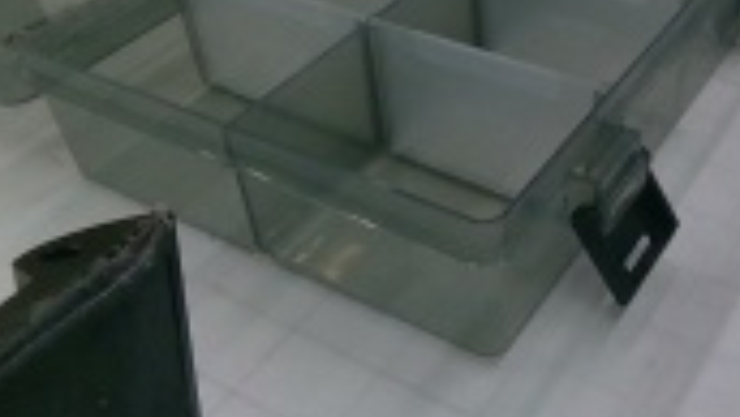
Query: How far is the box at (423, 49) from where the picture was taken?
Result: Approximately 21.4 centimeters.
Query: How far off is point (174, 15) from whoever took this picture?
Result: Approximately 26.4 centimeters.
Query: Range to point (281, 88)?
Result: Approximately 20.4 centimeters.
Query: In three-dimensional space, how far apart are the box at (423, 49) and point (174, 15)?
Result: Approximately 8.3 centimeters.
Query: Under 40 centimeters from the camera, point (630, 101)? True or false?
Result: True.
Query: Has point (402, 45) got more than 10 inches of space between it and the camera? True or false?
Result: False.
